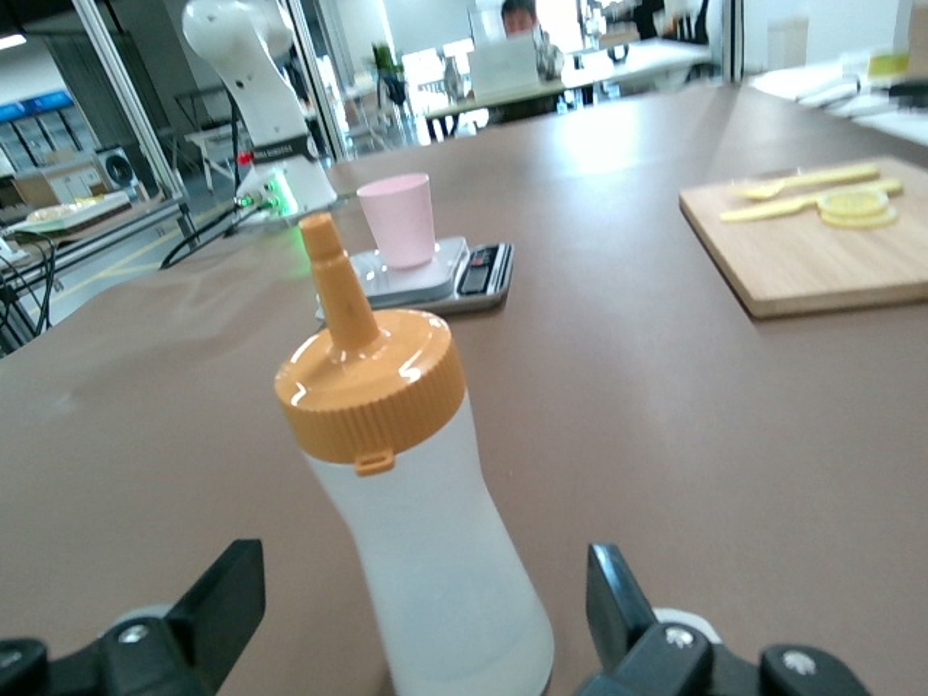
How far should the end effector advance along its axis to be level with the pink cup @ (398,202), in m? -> 0.408 metres.
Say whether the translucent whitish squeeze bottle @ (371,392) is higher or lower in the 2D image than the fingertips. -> Higher.
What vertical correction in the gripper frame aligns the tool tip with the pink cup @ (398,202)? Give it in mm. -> 159 millimetres up.
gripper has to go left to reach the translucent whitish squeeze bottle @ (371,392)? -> Yes.
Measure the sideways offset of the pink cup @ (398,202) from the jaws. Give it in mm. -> 53 millimetres to the left.
